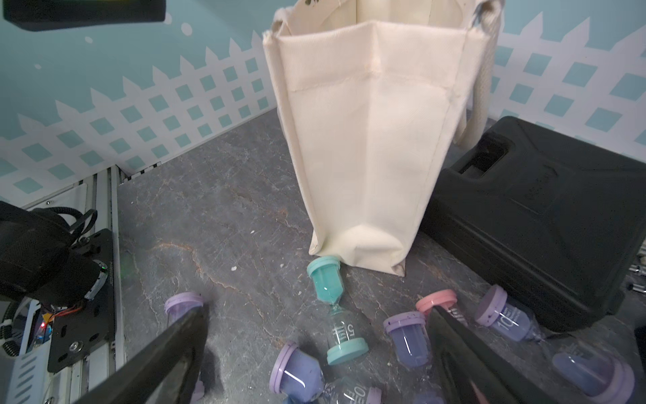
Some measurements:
required lateral move for the black case at (537, 208): right
forward reach from fingertips to the black case at (537, 208): 16 centimetres
the cream canvas bag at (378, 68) observed depth: 15 centimetres
Up/down to aim the jaws at the cream canvas bag (camera frame): up
required lateral move for the cream canvas bag: right
